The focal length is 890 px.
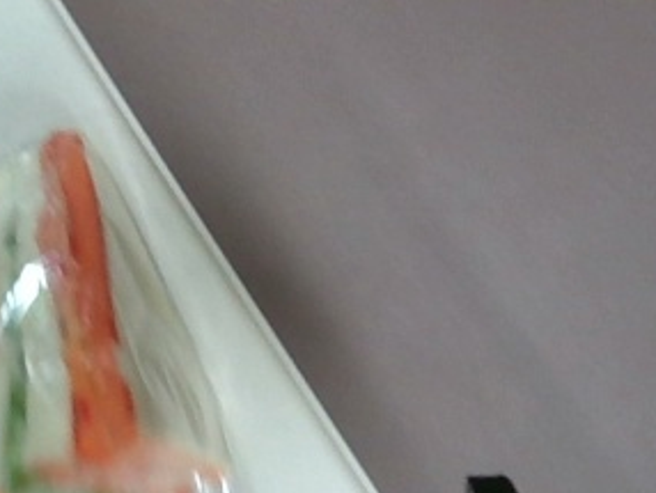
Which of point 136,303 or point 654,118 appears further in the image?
point 654,118

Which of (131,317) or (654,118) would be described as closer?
(131,317)

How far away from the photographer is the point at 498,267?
0.35 m

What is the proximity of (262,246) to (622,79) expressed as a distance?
0.16 m

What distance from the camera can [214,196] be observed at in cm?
34.8

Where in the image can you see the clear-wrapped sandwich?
(76, 354)

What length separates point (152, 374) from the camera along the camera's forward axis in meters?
0.32

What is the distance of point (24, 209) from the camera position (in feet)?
1.00

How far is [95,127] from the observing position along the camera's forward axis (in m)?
0.34

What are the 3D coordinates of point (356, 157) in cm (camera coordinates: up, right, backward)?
(3.6, 1.1, -35.0)

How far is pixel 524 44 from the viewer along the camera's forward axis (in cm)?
35.1

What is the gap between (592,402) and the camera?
1.170ft

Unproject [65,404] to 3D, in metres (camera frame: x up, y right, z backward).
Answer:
(-0.047, -0.079, -0.263)

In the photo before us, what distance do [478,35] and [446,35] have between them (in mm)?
13

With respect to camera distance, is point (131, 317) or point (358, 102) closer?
point (131, 317)

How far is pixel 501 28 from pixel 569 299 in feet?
0.36

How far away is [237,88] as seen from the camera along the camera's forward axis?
0.35 metres

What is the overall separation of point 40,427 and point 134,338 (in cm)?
6.8
